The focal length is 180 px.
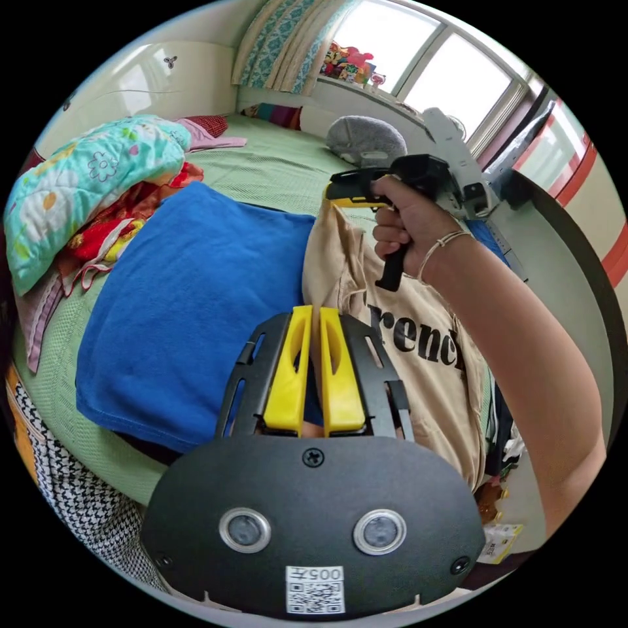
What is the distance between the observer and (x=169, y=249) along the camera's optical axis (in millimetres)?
145

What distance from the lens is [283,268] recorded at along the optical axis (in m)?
0.227

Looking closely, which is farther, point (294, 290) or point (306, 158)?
point (306, 158)

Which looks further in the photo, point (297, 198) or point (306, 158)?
point (306, 158)

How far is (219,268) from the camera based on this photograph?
0.179 metres

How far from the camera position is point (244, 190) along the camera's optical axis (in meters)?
0.388

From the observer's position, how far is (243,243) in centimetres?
21.8

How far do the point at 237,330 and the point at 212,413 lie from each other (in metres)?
0.083

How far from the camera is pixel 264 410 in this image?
6.5cm

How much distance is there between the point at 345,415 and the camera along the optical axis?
0.065 metres

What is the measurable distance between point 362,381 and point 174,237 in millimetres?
223

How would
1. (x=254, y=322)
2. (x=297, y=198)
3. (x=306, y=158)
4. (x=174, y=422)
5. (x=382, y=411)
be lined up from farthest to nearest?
(x=306, y=158), (x=297, y=198), (x=254, y=322), (x=174, y=422), (x=382, y=411)

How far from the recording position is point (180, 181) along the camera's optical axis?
315 mm

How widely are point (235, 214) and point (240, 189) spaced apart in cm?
25.3

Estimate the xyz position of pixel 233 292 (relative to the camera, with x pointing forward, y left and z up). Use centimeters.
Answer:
(18.1, 8.9, 2.7)

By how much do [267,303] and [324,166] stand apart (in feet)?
2.505

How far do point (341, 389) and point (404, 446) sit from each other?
34 millimetres

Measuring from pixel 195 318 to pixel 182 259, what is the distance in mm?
66

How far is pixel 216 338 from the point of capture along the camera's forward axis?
0.515ft

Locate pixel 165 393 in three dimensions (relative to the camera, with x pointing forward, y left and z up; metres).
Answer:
(0.115, 0.130, -0.064)

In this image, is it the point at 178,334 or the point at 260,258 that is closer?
the point at 178,334

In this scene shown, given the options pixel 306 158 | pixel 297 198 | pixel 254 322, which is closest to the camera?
pixel 254 322

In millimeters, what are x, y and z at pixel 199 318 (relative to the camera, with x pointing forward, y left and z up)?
(151, 112, -1)
